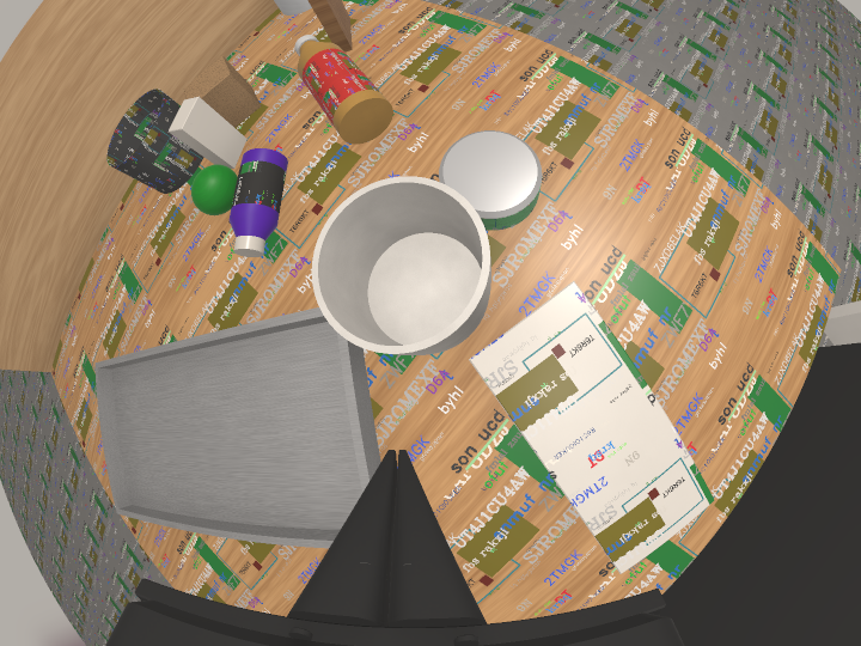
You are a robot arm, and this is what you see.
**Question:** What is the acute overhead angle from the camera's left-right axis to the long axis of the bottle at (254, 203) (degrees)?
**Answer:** 88

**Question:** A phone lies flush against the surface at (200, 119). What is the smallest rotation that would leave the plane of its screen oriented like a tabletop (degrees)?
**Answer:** 90

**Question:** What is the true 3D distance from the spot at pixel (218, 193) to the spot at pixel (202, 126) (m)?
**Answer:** 0.082

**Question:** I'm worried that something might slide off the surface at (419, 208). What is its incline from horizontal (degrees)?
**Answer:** 89

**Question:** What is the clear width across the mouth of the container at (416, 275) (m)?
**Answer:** 0.106

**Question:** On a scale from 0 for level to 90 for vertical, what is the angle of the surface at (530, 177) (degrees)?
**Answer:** 1

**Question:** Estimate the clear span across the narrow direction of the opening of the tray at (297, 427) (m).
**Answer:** 0.188

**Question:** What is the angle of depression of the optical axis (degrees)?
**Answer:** 78

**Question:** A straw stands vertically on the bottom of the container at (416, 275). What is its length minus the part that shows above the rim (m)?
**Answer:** 0.089

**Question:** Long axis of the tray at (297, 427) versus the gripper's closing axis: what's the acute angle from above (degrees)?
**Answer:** 8

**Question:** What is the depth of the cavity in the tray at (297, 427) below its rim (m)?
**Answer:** 0.025

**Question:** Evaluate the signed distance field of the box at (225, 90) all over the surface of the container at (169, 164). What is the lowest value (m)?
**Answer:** 0.017

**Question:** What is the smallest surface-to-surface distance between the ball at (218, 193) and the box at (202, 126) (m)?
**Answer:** 0.014

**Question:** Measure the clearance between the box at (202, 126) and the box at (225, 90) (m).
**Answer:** 0.018

